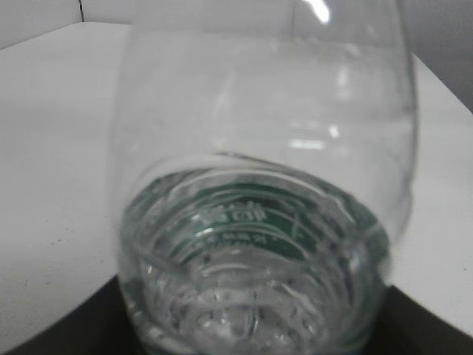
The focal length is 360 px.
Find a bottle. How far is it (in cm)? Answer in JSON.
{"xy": [264, 126], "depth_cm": 33.4}
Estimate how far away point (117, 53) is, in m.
0.499
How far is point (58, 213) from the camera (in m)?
0.223
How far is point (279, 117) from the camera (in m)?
0.351
